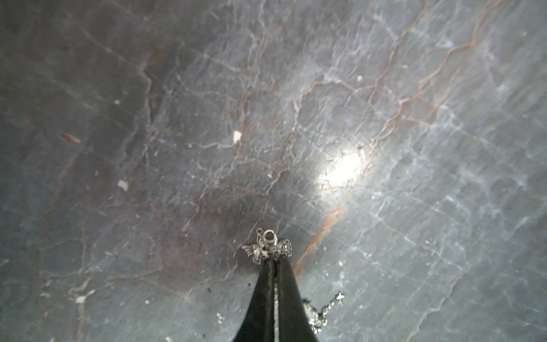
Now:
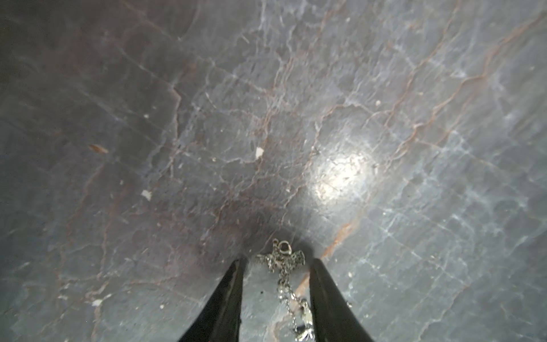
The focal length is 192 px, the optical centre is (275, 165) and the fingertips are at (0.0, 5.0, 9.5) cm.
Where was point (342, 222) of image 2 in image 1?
[329, 208]
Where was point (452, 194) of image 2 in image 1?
[445, 174]
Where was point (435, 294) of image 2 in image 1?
[432, 281]
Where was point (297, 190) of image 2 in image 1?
[280, 175]
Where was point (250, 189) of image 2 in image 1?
[230, 176]
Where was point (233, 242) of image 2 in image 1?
[216, 233]
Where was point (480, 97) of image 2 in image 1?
[469, 68]
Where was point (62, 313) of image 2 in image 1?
[45, 311]
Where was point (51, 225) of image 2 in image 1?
[28, 220]
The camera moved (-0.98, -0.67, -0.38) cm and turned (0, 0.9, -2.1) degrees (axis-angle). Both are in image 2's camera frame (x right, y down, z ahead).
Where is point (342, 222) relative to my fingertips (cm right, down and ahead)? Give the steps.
Match in image 1: (329, 208)
Lens distortion: small
Corrected for the turn = (329, 208) rotated by (0, -0.9, 2.1) degrees = (324, 210)
Parallax in x = 324 - 342 = -18 px
Pixels from centre = 324 - 275 = 49 px
Depth = (focal length * move right - pixels from centre * move ahead) / parallax = (192 * (-0.98) - 49 * (-0.38)) / (-18) = (-188.16 - (-18.62)) / (-18) = -169.54 / (-18) = 9.4 cm
Right of the camera: about 3.2 cm
Down from the camera: about 2.6 cm
From the fingertips = (right, down, depth) - fingertips = (3.2, 2.6, 9.4) - (0.0, 5.0, 9.5) = (3.2, -2.4, -0.1) cm
If I closed now, would that point be between the fingertips? no
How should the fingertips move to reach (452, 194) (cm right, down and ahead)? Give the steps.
Match in image 1: (445, 174)
Lens distortion: small
Corrected for the turn = (445, 174) rotated by (0, -0.9, 2.1) degrees = (439, 180)
Parallax in y = 180 - 194 = -14 px
Pixels from centre = 180 - 165 = 15 px
Depth = (focal length * move down - pixels from centre * move ahead) / parallax = (192 * (-0.67) - 15 * (-0.38)) / (-14) = (-128.64 - (-5.7)) / (-14) = -122.94 / (-14) = 8.8 cm
Right of the camera = (x - centre x) * depth / focal length = (452 - 275) * 8.8 / 192 = 8.1 cm
Down from the camera = (y - centre y) * depth / focal length = (194 - 165) * 8.8 / 192 = 1.3 cm
From the fingertips = (right, down, depth) - fingertips = (8.1, 1.3, 8.8) - (0.0, 5.0, 9.5) = (8.1, -3.7, -0.7) cm
If I closed now, would that point be between the fingertips? no
